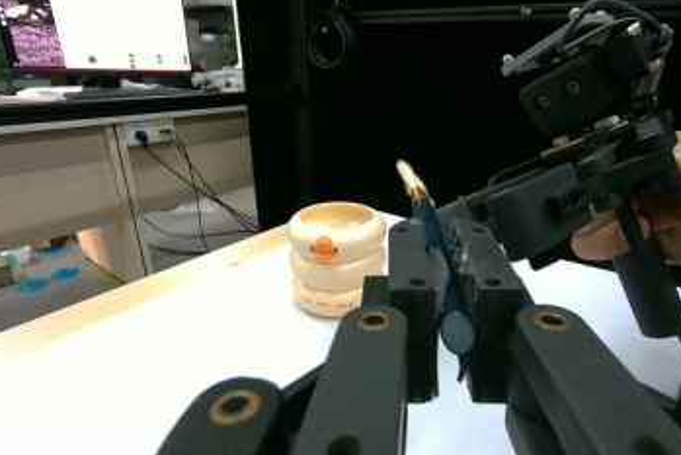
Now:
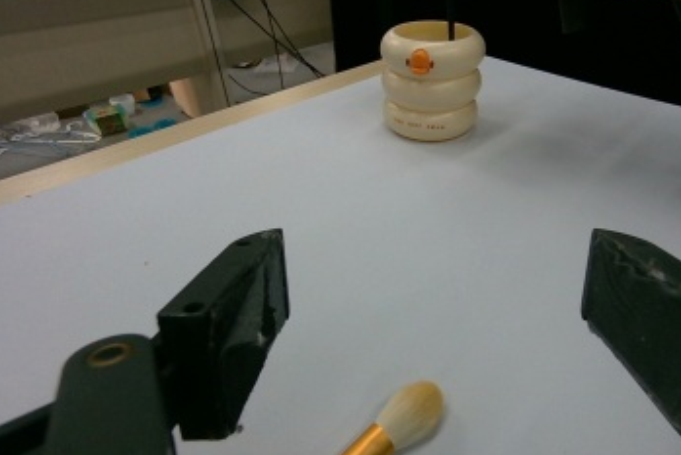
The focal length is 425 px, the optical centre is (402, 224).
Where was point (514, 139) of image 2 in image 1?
hidden
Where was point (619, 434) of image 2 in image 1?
out of view
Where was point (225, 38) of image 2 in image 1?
[141, 187]
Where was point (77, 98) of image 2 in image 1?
out of view
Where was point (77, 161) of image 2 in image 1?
out of view
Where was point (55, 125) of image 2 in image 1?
out of view
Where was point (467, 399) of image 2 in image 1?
out of view
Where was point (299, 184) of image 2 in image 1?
[198, 383]
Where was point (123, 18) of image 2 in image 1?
[28, 173]
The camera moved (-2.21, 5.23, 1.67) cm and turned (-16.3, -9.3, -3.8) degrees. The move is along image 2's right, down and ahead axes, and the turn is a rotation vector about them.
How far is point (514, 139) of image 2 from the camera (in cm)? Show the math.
Match in image 1: hidden, so can't triangulate
Depth by eye ≈ 44.9 cm
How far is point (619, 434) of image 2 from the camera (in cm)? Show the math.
Match in image 1: out of view, so can't triangulate
Depth by eye ≈ 21.0 cm
